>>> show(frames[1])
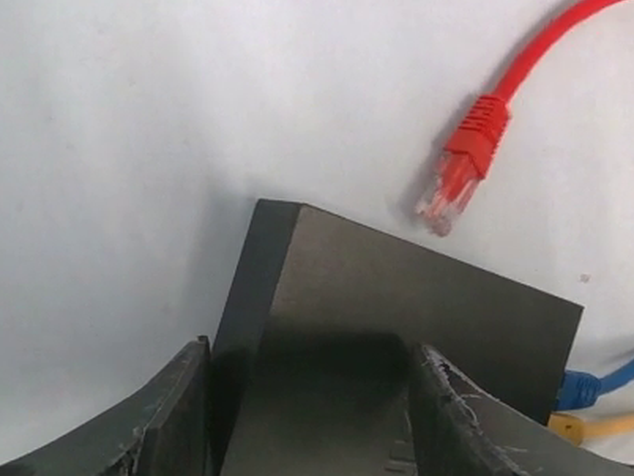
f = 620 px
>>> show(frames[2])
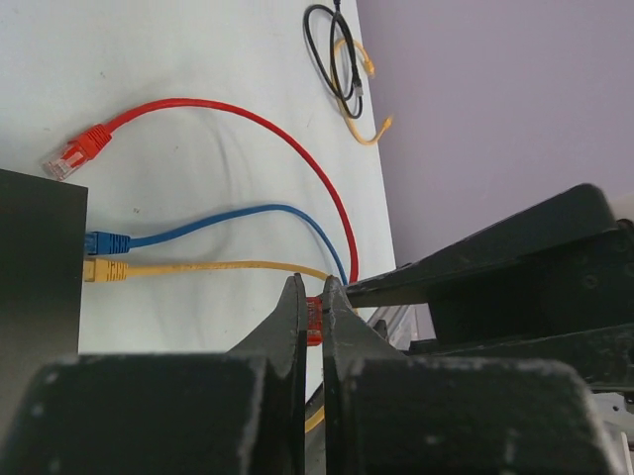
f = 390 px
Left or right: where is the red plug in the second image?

left

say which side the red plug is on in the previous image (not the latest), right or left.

right

